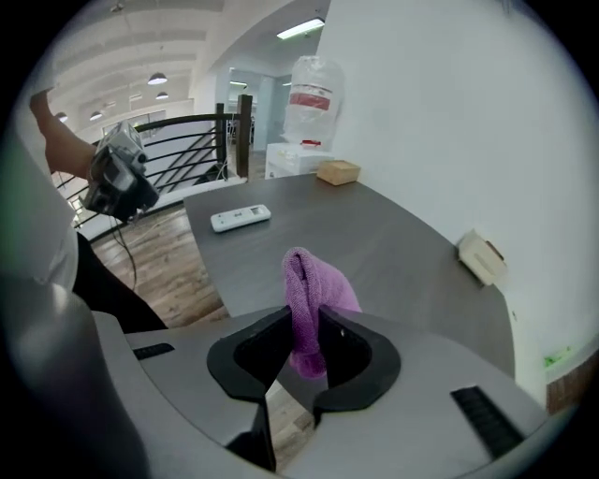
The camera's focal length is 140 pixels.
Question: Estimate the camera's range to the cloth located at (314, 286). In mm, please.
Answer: 102 mm

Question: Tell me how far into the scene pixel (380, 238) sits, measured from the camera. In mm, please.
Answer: 376 mm

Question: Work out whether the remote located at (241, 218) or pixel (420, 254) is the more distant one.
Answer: Pixel (420, 254)

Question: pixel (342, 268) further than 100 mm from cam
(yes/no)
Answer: Yes

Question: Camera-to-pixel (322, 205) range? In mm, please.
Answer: 445 mm

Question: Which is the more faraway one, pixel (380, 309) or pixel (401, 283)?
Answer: Pixel (401, 283)

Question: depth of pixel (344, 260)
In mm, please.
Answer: 289 mm

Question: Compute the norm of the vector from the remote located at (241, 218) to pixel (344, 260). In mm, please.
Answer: 243 mm

